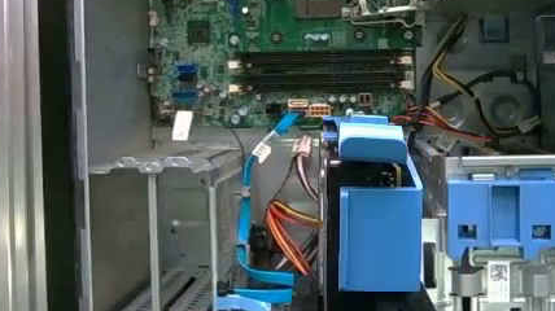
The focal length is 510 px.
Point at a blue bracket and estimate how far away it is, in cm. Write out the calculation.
Position in the image: (532, 214)
Edge pixels: (517, 179), (518, 247)
Span in pixels = sqrt((518 - 517)^2 + (247 - 179)^2) = 68 px
Real span: about 4.0 cm
Distance from the camera = focal length * real span / span in pixels = 510 * 4.0 / 68 = 30.0 cm
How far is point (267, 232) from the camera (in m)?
0.440
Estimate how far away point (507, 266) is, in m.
0.306
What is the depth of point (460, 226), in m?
0.305
